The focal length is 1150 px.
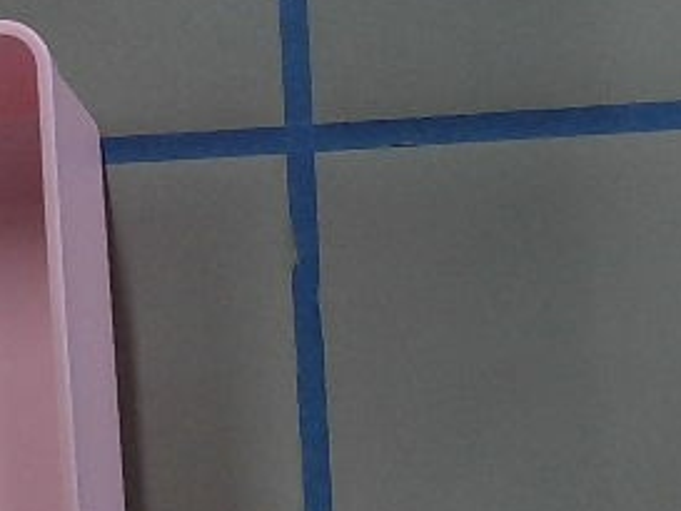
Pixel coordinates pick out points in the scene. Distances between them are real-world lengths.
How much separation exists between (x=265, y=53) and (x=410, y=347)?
117 mm

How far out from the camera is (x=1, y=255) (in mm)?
413

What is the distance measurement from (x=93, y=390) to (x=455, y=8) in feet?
0.612

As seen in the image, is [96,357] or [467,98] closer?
[96,357]

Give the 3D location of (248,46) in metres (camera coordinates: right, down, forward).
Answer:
(-0.033, -0.077, 0.417)

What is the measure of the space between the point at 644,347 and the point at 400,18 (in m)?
0.142

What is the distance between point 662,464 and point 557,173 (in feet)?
0.342

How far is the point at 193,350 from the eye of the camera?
0.414m

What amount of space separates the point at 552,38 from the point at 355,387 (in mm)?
141

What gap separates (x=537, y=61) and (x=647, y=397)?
121 mm

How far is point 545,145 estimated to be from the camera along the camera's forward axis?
41.6 cm

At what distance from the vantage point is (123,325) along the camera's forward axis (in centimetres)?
41.5

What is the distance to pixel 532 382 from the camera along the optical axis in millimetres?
414

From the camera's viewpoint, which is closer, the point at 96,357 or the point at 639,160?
the point at 96,357

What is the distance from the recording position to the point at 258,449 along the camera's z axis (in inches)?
16.28

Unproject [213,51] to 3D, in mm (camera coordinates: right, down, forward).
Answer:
(-46, -75, 417)

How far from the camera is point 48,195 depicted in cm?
31.2

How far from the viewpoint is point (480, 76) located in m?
0.417

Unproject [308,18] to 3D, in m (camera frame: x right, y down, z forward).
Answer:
(-0.012, -0.086, 0.417)

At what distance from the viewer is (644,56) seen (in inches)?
16.40
